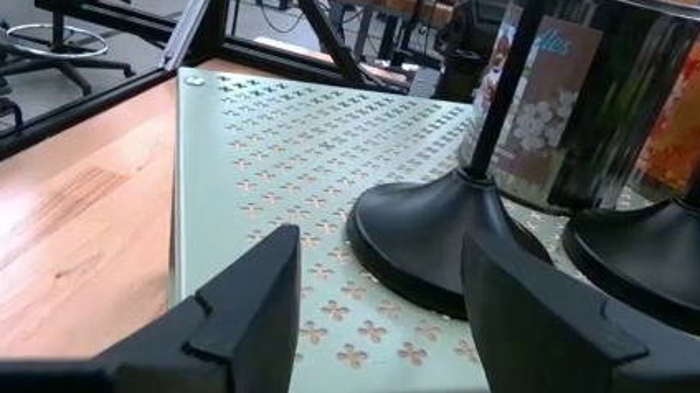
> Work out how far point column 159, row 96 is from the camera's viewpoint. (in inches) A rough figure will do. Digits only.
24
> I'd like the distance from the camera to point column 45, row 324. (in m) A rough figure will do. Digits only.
0.29
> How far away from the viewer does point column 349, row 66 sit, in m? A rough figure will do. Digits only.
0.73
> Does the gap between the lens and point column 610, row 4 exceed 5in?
yes
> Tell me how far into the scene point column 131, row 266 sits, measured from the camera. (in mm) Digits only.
349
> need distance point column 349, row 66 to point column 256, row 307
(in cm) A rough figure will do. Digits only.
68
